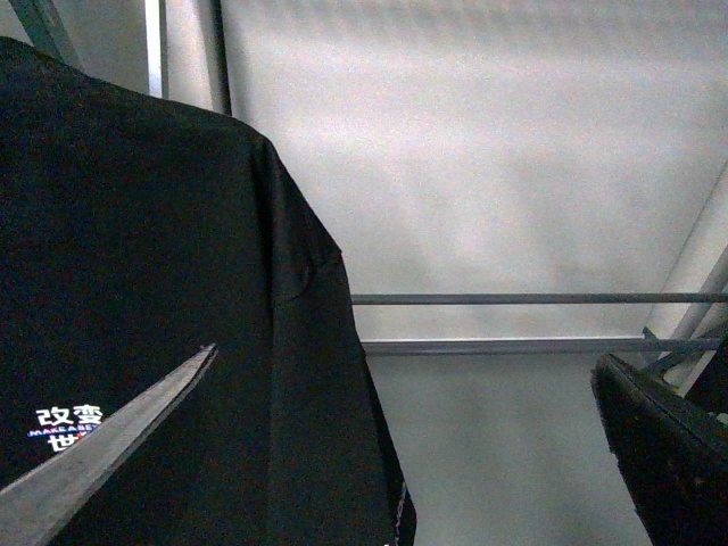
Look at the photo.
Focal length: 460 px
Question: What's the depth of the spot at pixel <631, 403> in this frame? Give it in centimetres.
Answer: 8.5

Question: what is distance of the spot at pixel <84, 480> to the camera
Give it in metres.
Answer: 0.062

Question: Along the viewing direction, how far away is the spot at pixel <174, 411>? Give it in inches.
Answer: 3.0

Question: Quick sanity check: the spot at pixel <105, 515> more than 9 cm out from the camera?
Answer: no

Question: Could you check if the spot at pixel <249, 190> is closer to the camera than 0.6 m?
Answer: yes

